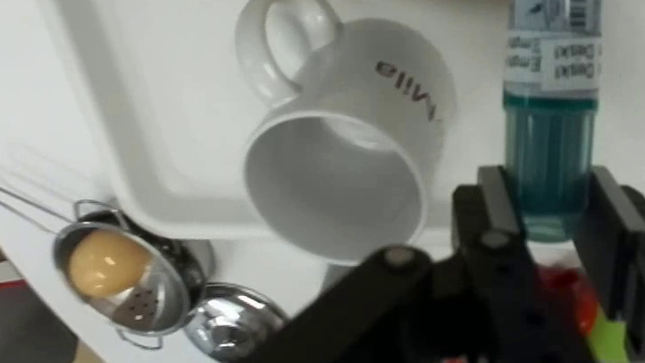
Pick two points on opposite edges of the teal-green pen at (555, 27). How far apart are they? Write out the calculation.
Physical size ≈ 2.2 cm
Opposite edges: (508, 24), (601, 31)
Size in pixels = √((601 − 508)² + (31 − 24)²) = 93 px
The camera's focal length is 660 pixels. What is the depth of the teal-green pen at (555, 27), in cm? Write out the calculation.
Distance from the camera = focal length × physical size / size in pixels = 660 × 2.2 / 93 = 15.6 cm
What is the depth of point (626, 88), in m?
0.332
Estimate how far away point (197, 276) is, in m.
0.440
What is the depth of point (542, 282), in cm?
11.1
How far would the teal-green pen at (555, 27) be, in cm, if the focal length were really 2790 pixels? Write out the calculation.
Distance from the camera = focal length × physical size / size in pixels = 2790 × 2.2 / 93 = 66.0 cm
